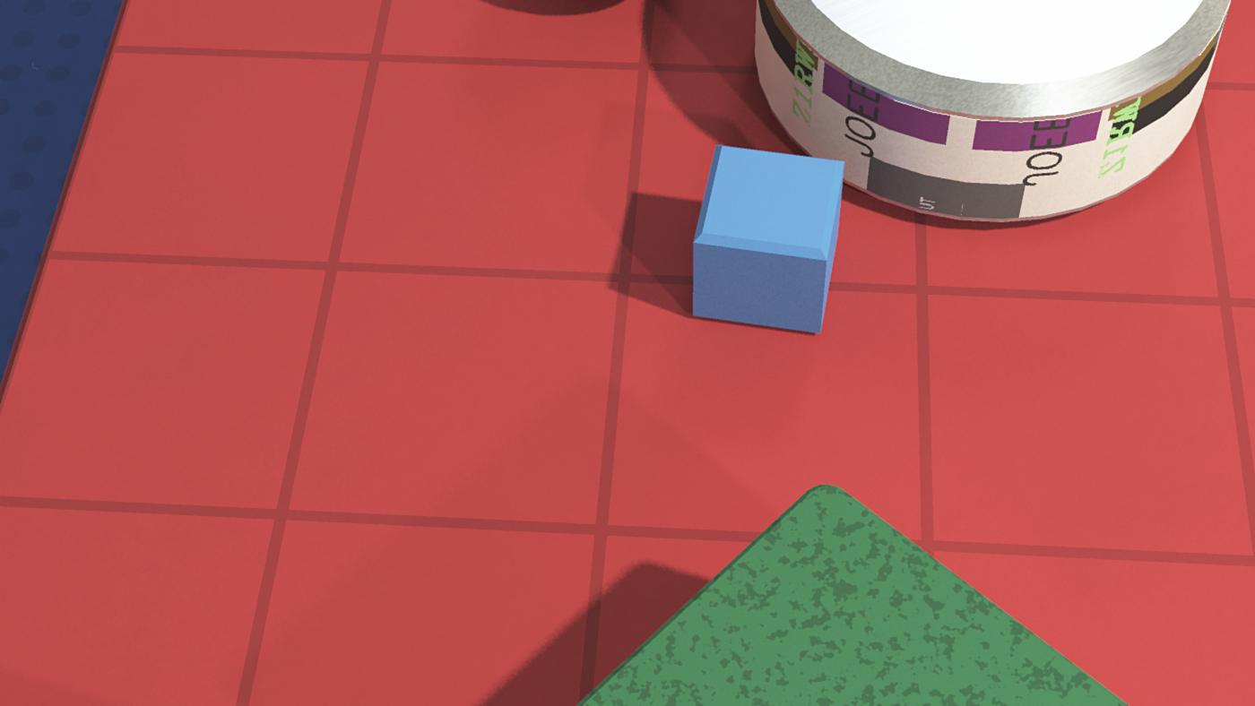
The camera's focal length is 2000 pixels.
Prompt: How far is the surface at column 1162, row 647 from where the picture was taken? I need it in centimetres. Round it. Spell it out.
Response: Thirty-one centimetres

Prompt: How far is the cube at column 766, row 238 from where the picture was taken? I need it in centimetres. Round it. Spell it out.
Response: Thirty-three centimetres

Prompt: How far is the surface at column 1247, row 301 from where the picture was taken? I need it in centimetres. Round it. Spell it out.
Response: Thirty-five centimetres

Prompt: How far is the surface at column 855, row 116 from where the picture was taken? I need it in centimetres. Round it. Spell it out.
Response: Thirty-five centimetres

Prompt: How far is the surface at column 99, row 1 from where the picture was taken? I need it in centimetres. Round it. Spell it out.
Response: One hundred thirty-nine centimetres

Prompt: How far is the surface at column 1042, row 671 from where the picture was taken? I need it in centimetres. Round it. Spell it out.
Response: Twenty-seven centimetres

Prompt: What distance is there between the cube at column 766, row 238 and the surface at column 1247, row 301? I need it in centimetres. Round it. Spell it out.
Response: Nine centimetres

